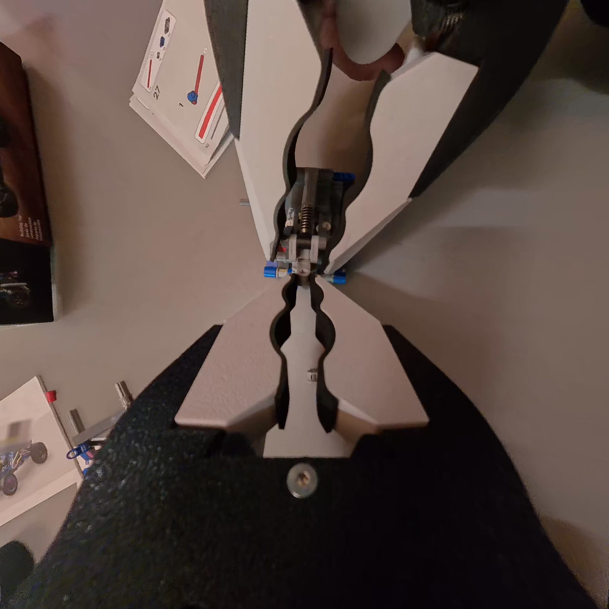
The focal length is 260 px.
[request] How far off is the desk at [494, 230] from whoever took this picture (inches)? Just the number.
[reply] 6.6
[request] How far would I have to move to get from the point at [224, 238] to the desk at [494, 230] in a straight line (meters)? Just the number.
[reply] 0.194
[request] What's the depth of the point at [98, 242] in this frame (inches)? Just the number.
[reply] 9.1
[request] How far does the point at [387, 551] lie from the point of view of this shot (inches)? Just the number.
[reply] 1.6
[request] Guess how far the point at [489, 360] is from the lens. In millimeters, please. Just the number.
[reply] 168
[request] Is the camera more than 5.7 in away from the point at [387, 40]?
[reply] no
